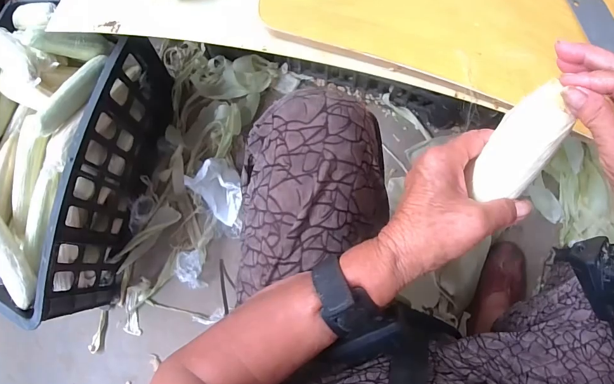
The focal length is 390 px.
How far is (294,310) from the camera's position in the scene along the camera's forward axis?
0.255 meters

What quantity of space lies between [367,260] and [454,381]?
0.163 m

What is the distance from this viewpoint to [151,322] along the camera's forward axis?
63.2 cm

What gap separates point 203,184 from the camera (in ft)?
2.061

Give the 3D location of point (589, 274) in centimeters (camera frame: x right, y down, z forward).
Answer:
(20.5, 6.1, 22.8)

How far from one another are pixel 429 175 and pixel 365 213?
0.245 ft

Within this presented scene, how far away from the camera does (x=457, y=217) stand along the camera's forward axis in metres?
0.236

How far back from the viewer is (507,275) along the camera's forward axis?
57.4cm

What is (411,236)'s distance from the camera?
0.246 m

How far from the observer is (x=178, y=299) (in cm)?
63.7

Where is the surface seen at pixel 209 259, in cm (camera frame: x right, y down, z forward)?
(-17.0, 10.9, 65.0)

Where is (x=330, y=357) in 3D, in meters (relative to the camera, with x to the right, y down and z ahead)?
(0.013, 0.131, 0.294)

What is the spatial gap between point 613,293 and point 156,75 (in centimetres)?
69.1

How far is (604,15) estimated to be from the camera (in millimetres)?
390

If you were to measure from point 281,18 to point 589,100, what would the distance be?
29.7 centimetres

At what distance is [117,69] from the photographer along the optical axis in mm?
468
